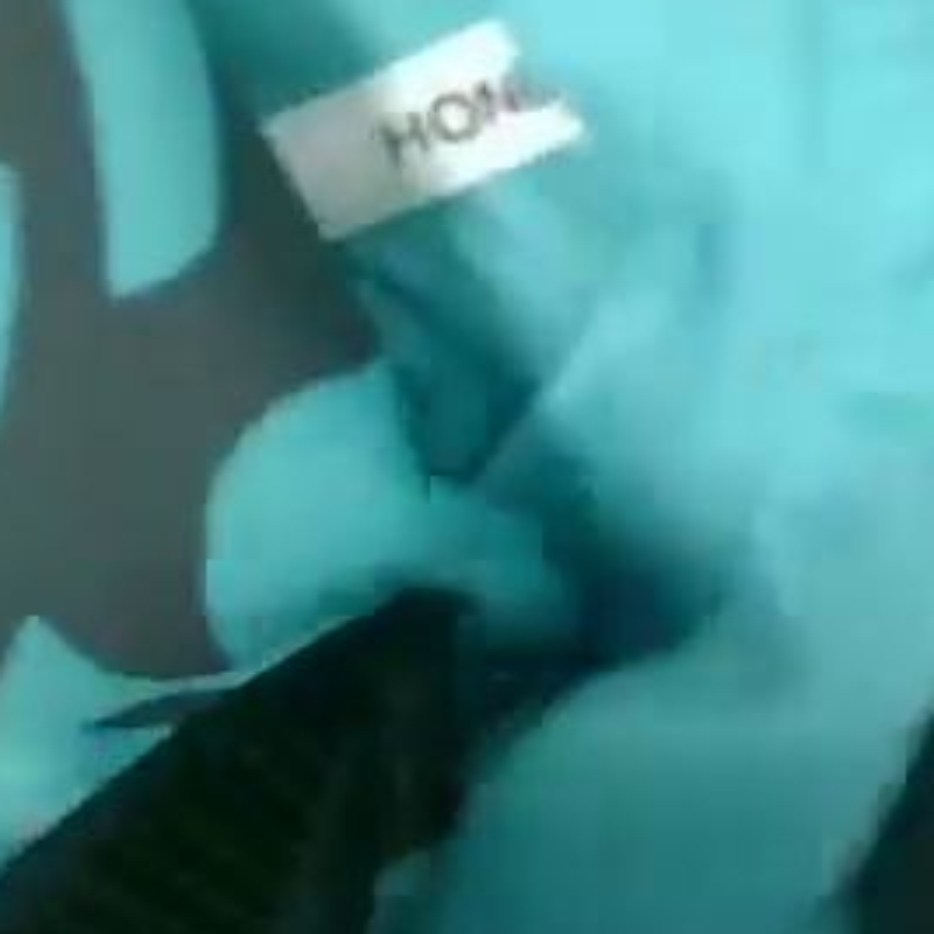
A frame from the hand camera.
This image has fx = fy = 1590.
[INFO] approx. length of the small white sewn-in label at <446, 120>: 0.021 m
[INFO] required jaw opening for the small white sewn-in label at <446, 120>: 0.011 m
[INFO] camera-to-small white sewn-in label at <446, 120> distance: 0.126 m
